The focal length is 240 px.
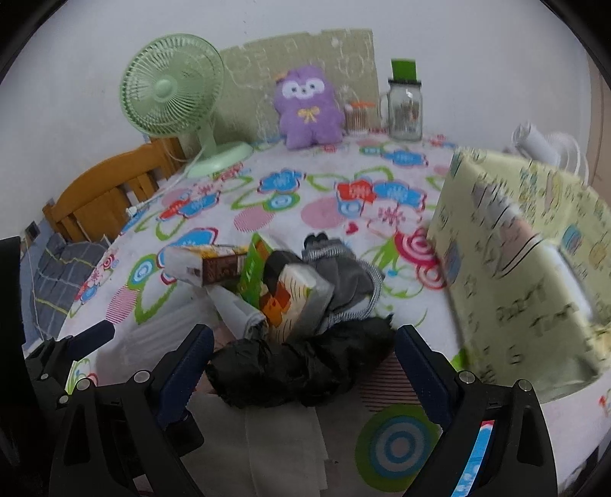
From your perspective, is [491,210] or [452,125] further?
[452,125]

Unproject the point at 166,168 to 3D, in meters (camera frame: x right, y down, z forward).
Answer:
(-0.400, -0.272, 0.564)

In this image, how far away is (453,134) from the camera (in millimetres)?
508

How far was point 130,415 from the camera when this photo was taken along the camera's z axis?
0.144 feet

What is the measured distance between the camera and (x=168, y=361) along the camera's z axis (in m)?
0.076

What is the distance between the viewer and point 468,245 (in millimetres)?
121

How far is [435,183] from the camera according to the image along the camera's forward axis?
0.283m

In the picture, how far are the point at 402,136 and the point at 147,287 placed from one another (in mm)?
522

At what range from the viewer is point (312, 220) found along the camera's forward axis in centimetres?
25.8

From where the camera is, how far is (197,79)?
0.284 meters

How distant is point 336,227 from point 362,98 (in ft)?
1.501

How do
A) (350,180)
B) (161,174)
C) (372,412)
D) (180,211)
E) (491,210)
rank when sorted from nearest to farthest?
1. (491,210)
2. (372,412)
3. (350,180)
4. (180,211)
5. (161,174)

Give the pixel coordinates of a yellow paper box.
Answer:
(523, 275)

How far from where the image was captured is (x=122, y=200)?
635 millimetres

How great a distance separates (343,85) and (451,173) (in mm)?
495

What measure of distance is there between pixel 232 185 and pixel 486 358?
15.70 inches

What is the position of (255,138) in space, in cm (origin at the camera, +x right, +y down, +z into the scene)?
(-13.0, -33.1, 56.3)

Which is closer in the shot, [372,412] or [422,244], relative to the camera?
[372,412]
